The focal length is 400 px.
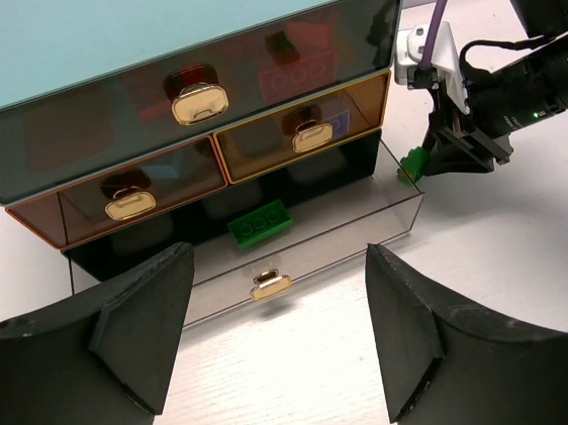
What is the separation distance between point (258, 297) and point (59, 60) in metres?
0.243

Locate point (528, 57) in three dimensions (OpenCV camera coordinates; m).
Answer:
(0.196, -0.125, 0.310)

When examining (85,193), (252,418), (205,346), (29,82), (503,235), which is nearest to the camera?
(29,82)

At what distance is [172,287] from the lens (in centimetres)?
12.5

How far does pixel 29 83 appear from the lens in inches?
9.87

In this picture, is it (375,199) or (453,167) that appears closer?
(453,167)

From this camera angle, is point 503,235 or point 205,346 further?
point 503,235

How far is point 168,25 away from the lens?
0.886 feet

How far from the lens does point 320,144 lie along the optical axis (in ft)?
1.198

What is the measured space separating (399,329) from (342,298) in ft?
0.993

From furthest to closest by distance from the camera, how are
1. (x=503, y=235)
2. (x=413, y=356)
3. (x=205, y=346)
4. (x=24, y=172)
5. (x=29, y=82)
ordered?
(x=503, y=235) → (x=205, y=346) → (x=24, y=172) → (x=29, y=82) → (x=413, y=356)

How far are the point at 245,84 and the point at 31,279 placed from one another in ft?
1.098

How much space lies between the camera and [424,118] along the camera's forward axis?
515 millimetres

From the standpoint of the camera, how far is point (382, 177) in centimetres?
47.0

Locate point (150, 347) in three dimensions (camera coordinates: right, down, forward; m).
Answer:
(-0.036, 0.036, 0.107)

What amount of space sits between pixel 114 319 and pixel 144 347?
20 mm

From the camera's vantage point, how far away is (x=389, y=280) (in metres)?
0.109

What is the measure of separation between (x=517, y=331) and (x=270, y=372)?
328 mm

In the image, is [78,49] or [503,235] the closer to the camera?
[78,49]

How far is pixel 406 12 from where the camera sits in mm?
644

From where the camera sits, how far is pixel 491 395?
5.7cm

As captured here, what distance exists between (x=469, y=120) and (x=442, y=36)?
7.3 cm

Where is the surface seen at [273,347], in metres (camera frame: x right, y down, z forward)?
(-0.010, 0.128, 0.377)
